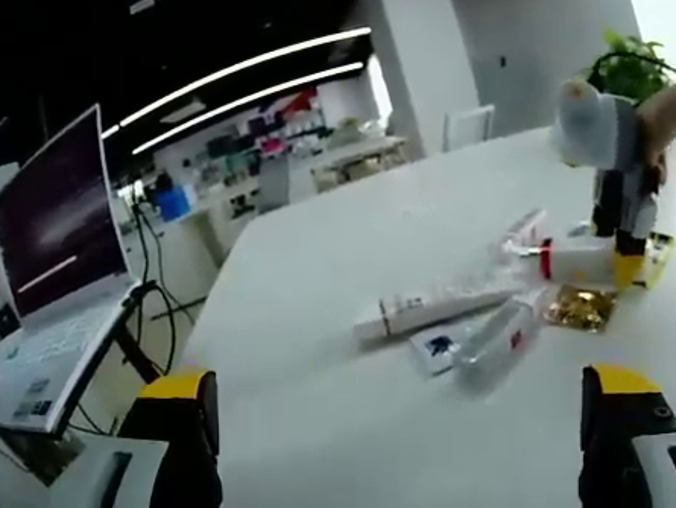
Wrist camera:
Question: Is the surface at <562, 29> less than 800 mm from the camera? Return a boolean.
Answer: False

Question: The surface at <186, 241> from the surface at <272, 198>, distance? No need to be exact.
Answer: 901 mm.

Question: dist the surface at <313, 479> to the surface at <225, 382>? No need to be exact.
Answer: 185 mm.

Question: What's the camera's distance to the surface at <225, 382>? No need to be exact.
Answer: 346 mm.

Question: Camera distance of the surface at <186, 241>? No need to be exact.
Answer: 2447 mm.

Question: The surface at <313, 479> is how far from the camera? No need to be exact.
Answer: 199 mm.

Question: Depth-wise, how much farther is the surface at <468, 177> than the surface at <421, 391>? No need to be exact.
Answer: 530 mm.

Question: Estimate depth: the surface at <272, 198>. No need to be exact.
Answer: 2161 mm.

